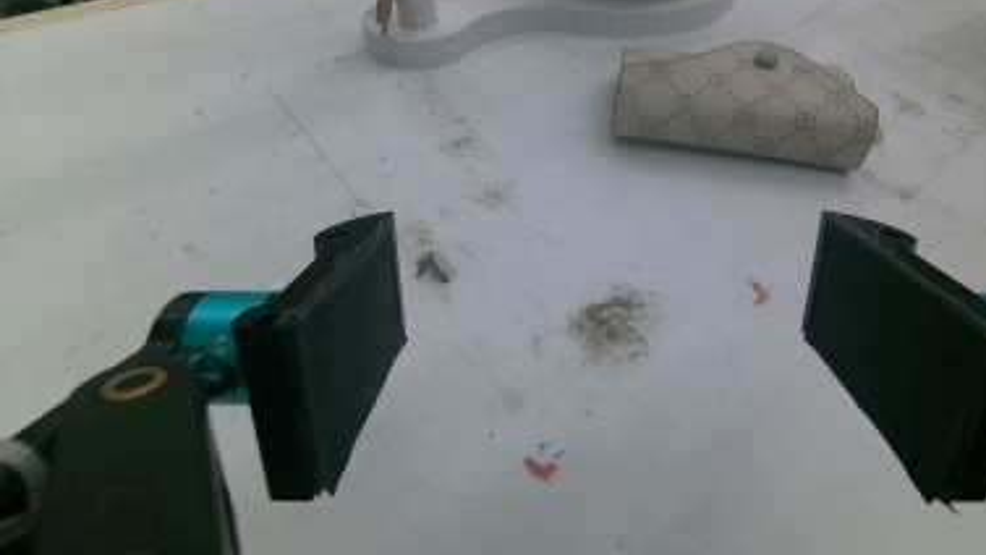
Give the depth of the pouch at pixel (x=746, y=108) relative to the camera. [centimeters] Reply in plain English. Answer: From where the picture was taken, the pouch at pixel (x=746, y=108) is about 23.5 cm away.
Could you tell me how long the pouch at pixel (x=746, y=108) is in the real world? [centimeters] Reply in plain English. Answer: The longest side of the pouch at pixel (x=746, y=108) is approximately 10.7 cm.
